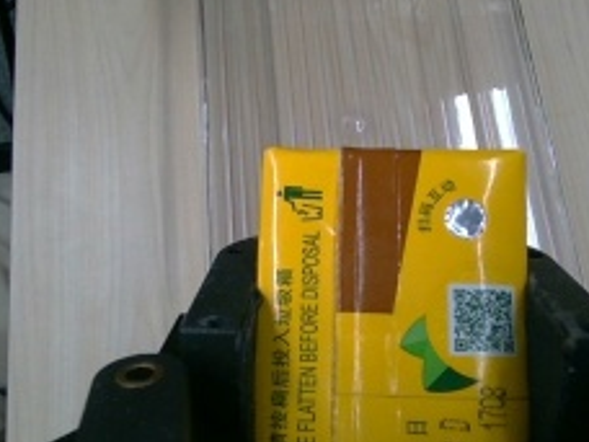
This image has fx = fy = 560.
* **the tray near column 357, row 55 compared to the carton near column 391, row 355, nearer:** the carton
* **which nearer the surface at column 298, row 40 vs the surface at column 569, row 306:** the surface at column 569, row 306
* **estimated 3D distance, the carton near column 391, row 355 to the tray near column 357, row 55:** 30.4 cm
